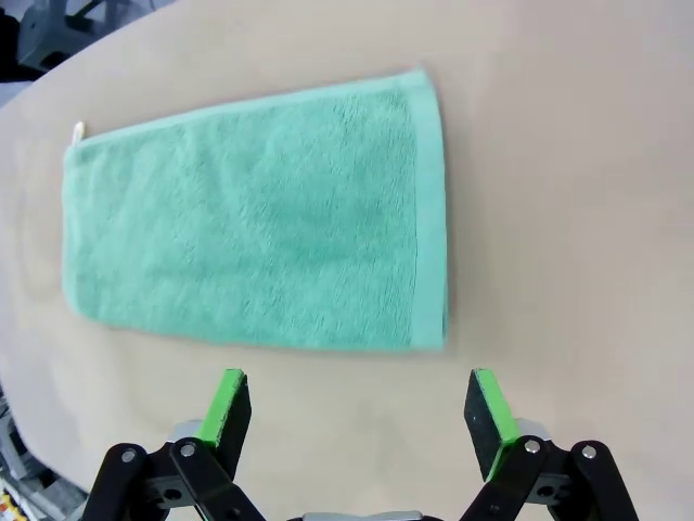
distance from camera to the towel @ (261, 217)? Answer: about 10.4 in
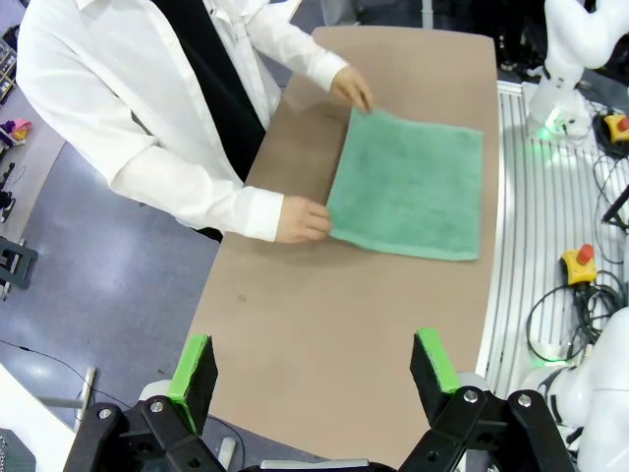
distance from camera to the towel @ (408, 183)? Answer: about 30.2 in
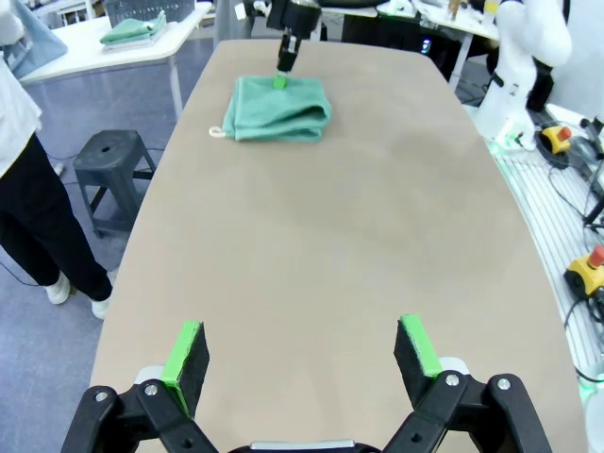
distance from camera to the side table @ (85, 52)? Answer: about 33.6 in
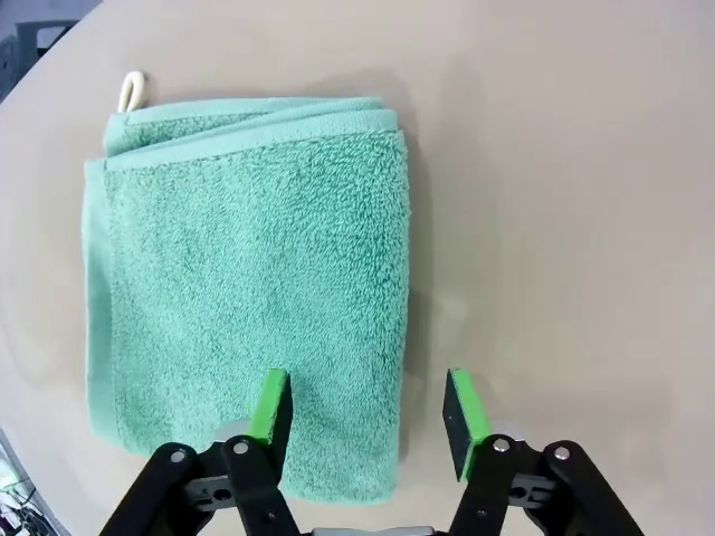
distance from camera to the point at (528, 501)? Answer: about 3.5 in
